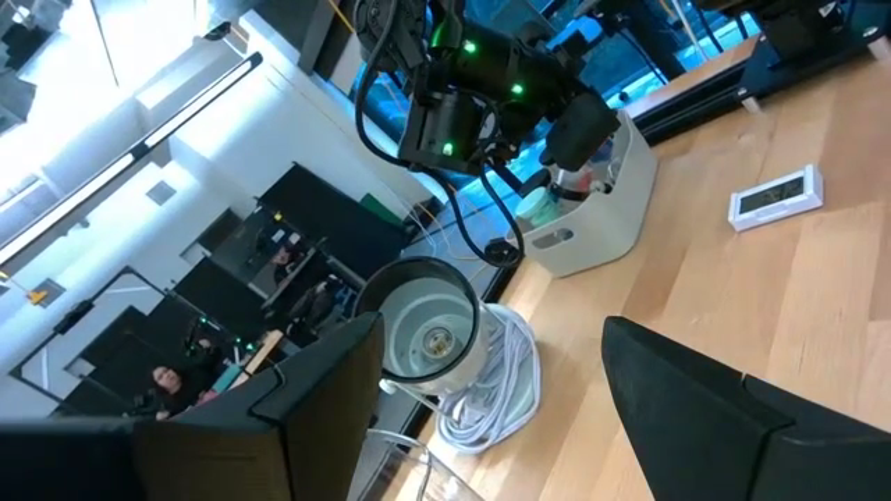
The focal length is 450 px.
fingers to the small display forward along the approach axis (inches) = 10.0
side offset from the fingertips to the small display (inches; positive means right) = 10.1
